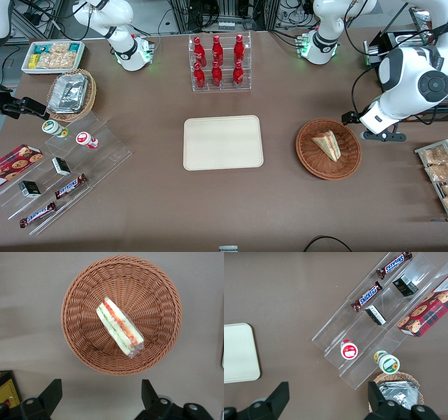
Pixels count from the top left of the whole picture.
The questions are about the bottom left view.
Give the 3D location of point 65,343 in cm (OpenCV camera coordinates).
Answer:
(-14.3, 1.7, 40.7)

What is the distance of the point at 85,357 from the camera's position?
0.367 m

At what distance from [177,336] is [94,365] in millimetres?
225

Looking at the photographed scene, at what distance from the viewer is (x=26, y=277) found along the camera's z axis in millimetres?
354

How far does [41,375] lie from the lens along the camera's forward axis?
442 mm

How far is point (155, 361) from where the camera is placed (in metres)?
0.360

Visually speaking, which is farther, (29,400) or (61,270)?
(61,270)

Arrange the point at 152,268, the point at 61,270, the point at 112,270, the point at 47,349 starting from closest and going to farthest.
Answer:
the point at 152,268 → the point at 112,270 → the point at 61,270 → the point at 47,349

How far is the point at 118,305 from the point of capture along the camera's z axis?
355 mm

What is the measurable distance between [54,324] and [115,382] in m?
0.262

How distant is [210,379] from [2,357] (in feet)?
2.181

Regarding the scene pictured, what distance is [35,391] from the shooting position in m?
0.461

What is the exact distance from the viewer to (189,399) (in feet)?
1.500

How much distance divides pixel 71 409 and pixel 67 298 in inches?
15.18

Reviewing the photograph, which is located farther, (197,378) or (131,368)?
(197,378)

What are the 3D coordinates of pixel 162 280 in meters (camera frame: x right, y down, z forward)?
(0.108, -0.126, 0.295)

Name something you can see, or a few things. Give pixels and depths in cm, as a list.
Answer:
- sandwich (120, 326): 29.1 cm
- basket (80, 294): 33.6 cm

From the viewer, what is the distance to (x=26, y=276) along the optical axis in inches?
13.91
